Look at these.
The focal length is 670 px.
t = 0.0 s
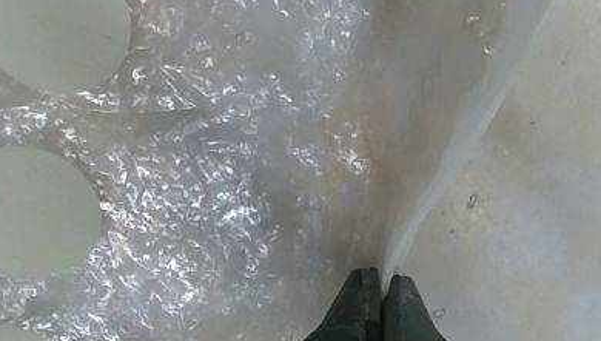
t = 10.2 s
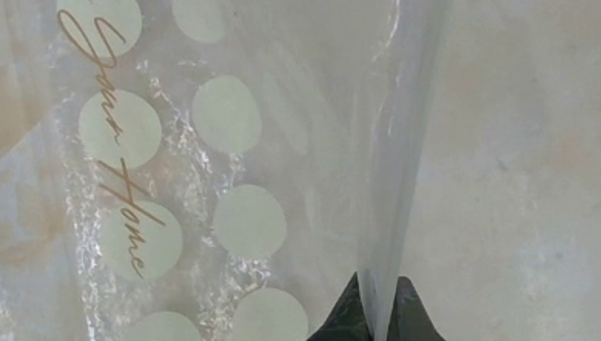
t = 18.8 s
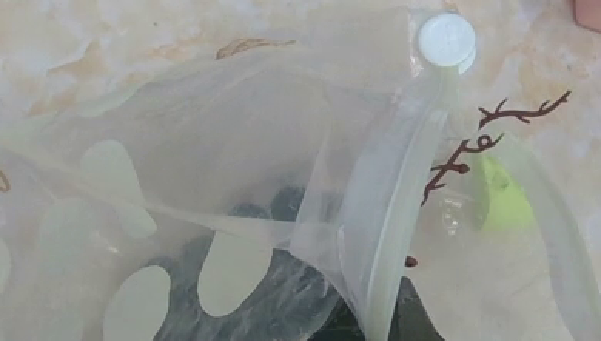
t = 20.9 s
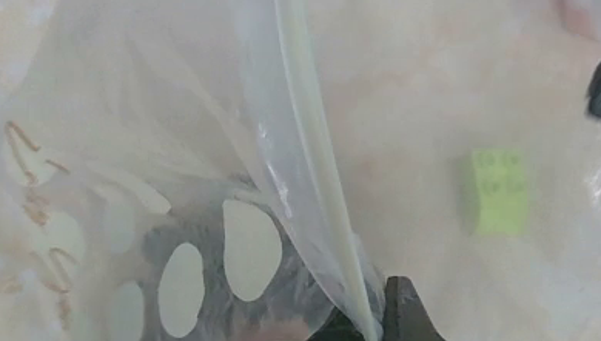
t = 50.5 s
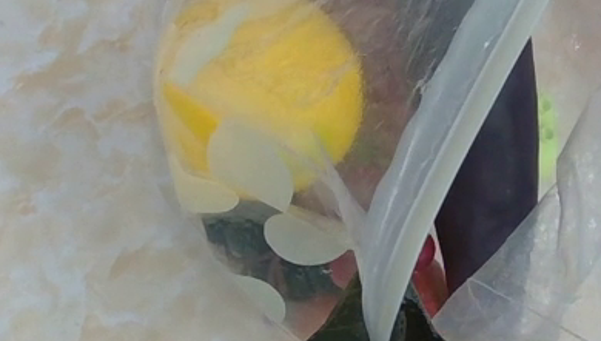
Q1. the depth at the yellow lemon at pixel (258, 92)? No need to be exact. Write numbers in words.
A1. nineteen centimetres

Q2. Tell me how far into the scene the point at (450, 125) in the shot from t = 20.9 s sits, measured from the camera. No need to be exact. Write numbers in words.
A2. thirty-nine centimetres

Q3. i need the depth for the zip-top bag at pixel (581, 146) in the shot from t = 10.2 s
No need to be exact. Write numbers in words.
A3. twenty-eight centimetres

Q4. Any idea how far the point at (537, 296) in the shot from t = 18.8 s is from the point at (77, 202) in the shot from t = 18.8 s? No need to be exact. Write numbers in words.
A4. twenty-five centimetres

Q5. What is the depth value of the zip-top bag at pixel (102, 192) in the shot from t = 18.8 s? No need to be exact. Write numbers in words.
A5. thirty-two centimetres

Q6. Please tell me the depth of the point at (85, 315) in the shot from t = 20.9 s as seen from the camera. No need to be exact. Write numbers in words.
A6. thirty-one centimetres

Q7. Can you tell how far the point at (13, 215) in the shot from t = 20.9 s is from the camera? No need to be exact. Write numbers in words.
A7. thirty-two centimetres

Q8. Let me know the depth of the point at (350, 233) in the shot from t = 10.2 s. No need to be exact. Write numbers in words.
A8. twenty-eight centimetres

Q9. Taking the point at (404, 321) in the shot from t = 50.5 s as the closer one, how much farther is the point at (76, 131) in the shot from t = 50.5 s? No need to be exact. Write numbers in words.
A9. twenty-one centimetres

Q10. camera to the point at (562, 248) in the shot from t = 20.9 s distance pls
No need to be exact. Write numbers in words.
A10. thirty-nine centimetres

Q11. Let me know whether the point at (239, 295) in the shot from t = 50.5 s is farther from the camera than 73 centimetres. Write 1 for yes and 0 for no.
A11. 0

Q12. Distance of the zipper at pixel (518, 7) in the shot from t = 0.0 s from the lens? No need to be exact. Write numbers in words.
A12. thirteen centimetres

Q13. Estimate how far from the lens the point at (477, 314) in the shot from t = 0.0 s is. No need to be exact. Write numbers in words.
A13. fifteen centimetres

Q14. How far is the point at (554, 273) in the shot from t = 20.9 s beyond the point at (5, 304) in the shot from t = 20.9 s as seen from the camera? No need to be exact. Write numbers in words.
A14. eight centimetres

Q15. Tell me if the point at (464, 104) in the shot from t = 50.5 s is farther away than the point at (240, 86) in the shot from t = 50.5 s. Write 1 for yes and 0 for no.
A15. 0

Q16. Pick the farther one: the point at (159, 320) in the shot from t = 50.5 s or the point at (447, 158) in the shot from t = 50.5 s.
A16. the point at (159, 320) in the shot from t = 50.5 s

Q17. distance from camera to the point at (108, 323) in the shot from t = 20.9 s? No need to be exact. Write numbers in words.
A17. thirty-one centimetres

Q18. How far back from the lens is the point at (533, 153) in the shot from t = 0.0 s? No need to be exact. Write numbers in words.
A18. fourteen centimetres

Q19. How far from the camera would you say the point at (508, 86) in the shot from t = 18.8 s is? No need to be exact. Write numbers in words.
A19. forty-one centimetres

